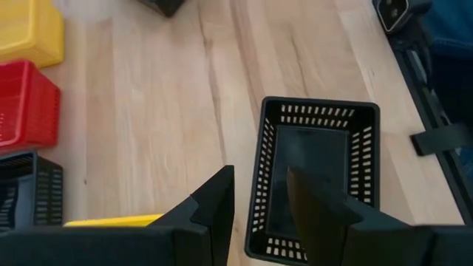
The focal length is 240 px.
how far sideways is the red basket seen at <30, 94> from the tool tip left: 27 cm
What's the along-axis gap between the gripper tips and the yellow basket seen at <32, 22>? 25 cm
How far is the yellow basket seen at <32, 22> displaced sideways from the gripper fingers? left: 28 cm
Please tell me if, in the camera image, the end effector must shift up or down to be aimed at the yellow basket seen at <32, 22>. up
Describe the move, relative to the hand, that would put the fingertips at the black basket seen at <24, 178>. left: 30 cm, down: 11 cm and forward: 18 cm
How far forward along the gripper's axis does the red basket seen at <30, 94> sit relative to the gripper's fingertips? 20 cm
